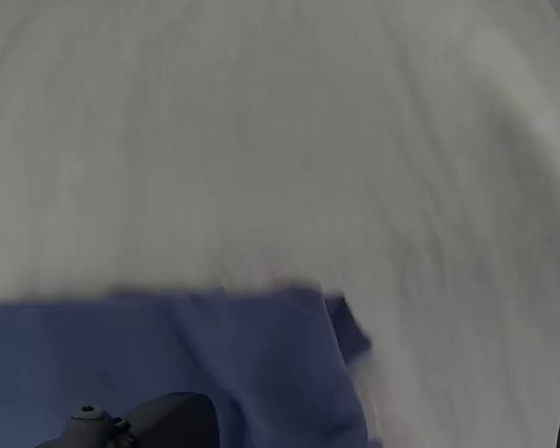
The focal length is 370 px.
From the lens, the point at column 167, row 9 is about 344 millimeters away.
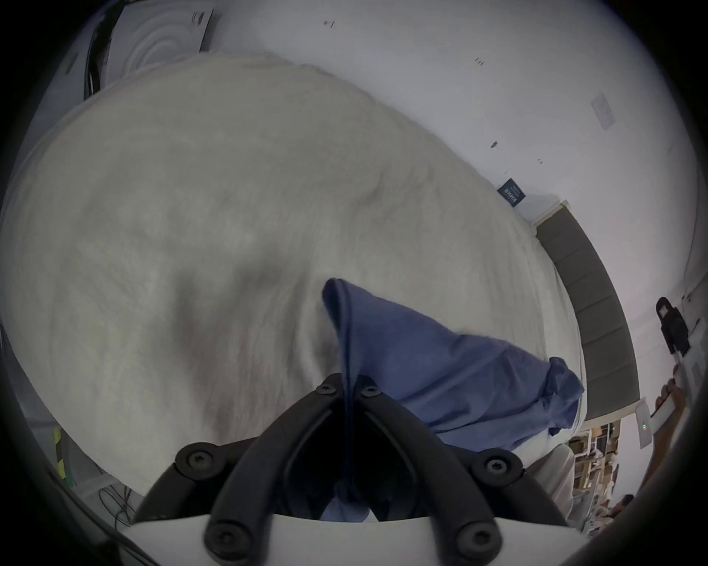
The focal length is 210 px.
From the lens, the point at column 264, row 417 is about 106 millimeters away.
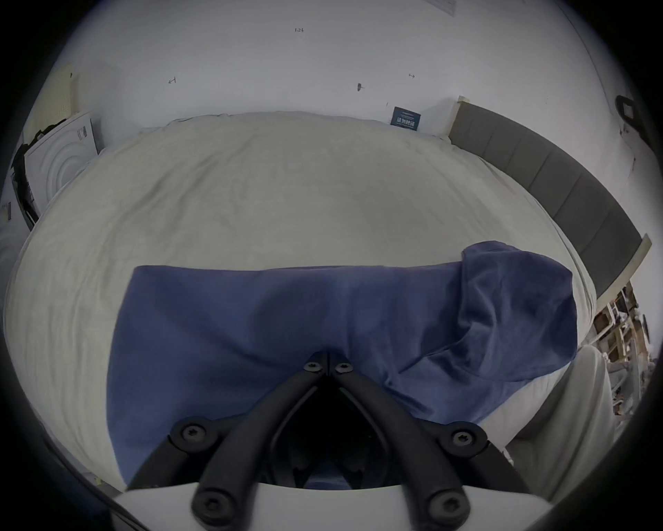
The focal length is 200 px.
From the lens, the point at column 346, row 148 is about 371 millimeters away.
